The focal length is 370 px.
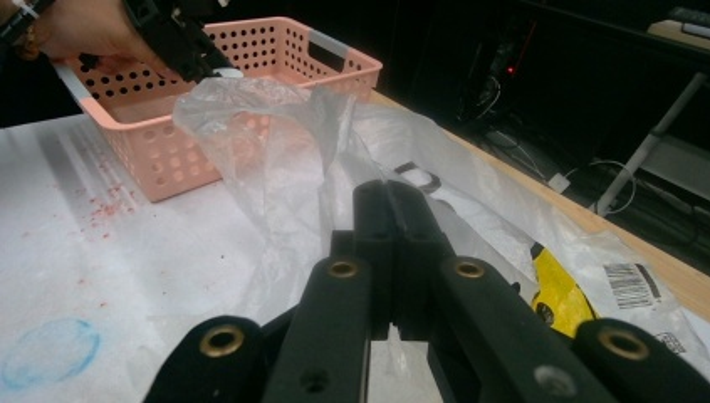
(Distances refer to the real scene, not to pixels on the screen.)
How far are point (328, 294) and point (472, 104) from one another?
1.864m

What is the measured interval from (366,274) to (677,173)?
5.561ft

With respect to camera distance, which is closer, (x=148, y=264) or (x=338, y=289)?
(x=338, y=289)

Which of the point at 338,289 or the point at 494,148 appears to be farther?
the point at 494,148

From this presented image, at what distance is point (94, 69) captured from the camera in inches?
15.66

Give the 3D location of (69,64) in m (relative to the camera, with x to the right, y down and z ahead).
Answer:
(-0.299, -0.144, 0.380)

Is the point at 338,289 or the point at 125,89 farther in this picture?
the point at 125,89

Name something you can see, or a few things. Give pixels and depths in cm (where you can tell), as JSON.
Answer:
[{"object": "bag", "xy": [269, 143]}, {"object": "basket", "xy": [277, 51], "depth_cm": 54.5}]

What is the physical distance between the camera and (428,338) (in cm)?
8.3

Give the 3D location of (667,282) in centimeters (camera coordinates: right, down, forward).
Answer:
(29.6, 7.7, 34.3)

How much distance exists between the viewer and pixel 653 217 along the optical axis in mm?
1535

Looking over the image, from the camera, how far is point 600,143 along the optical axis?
1.472m

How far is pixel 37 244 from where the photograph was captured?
280 mm

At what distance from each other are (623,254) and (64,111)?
0.620 m

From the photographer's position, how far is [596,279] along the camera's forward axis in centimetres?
28.6

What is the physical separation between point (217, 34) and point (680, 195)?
1.785m

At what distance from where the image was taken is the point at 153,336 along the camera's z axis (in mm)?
236

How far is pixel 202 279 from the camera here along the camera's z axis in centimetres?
27.3
